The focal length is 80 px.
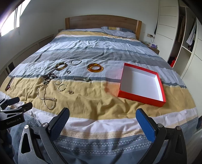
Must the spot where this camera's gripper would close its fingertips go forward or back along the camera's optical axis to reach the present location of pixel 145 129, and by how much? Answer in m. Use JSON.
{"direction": "back", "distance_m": 0.059}

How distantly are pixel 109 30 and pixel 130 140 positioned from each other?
1.689 metres

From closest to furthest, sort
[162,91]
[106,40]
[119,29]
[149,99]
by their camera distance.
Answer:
[149,99], [162,91], [106,40], [119,29]

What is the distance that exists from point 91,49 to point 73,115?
57.6 centimetres

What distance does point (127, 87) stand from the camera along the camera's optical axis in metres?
0.322

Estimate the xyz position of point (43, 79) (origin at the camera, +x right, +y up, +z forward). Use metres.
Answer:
(-0.308, 0.035, 0.319)

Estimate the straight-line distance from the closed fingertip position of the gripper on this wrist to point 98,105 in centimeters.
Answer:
12.4

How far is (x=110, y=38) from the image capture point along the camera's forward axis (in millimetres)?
1086

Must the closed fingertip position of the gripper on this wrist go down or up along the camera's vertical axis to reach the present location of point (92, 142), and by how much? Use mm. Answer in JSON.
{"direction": "down", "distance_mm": 111}

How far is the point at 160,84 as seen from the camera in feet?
0.981

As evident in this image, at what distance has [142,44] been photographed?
100.6cm

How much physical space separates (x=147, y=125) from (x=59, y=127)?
0.100m

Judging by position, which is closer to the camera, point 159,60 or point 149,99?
point 149,99

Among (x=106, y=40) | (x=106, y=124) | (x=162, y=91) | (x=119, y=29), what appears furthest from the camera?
(x=119, y=29)

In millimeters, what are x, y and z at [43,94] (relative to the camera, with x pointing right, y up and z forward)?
(-244, -34, 253)

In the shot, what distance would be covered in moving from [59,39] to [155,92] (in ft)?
4.876

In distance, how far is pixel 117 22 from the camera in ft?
4.297

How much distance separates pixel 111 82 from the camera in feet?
1.105

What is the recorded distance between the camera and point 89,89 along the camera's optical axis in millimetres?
297

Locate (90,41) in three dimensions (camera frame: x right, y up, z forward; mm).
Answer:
(-156, 554, 851)

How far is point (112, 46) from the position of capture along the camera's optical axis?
71.8cm

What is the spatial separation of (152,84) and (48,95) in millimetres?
480

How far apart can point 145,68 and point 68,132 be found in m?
0.442

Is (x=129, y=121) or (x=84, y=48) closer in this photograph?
(x=129, y=121)

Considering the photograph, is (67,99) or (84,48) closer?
(67,99)

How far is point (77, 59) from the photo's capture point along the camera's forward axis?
1.527 feet

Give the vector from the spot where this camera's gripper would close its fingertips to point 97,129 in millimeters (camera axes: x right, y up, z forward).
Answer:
(-17, -85, 64)
